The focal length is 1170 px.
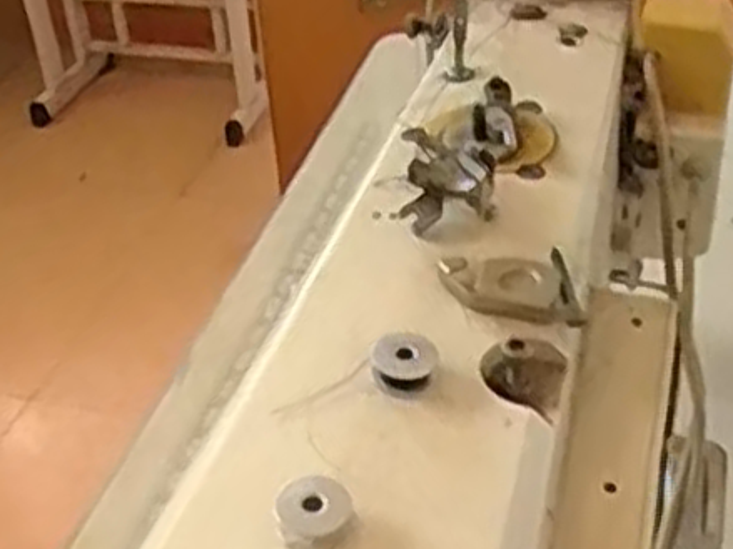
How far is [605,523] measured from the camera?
353 mm

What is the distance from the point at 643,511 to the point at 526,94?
0.216 metres

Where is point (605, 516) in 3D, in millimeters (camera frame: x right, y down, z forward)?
(71, 72, 355)

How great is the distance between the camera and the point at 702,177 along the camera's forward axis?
53.9 cm

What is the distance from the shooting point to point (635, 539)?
0.350 metres

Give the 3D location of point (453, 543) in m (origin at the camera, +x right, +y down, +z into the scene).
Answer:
(0.023, 0.071, 0.316)

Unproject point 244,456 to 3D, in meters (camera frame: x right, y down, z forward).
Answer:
(-0.036, 0.053, 0.343)

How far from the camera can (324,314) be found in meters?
0.393

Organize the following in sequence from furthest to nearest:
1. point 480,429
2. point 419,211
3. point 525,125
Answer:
point 525,125
point 419,211
point 480,429

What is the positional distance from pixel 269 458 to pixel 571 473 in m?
0.095

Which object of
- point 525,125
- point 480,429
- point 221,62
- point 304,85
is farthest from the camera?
point 221,62

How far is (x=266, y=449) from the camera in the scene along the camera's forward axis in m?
0.343

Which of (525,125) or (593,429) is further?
(525,125)

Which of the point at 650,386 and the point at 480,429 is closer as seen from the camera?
the point at 480,429

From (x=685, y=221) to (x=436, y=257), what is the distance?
0.602ft

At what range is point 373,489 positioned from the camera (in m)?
0.331

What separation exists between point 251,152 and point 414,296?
2.256 metres

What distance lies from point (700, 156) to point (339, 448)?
274 mm

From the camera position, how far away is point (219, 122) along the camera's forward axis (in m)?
2.632

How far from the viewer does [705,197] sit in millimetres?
541

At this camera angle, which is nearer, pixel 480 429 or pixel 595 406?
pixel 480 429

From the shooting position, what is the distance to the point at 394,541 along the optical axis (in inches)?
12.60
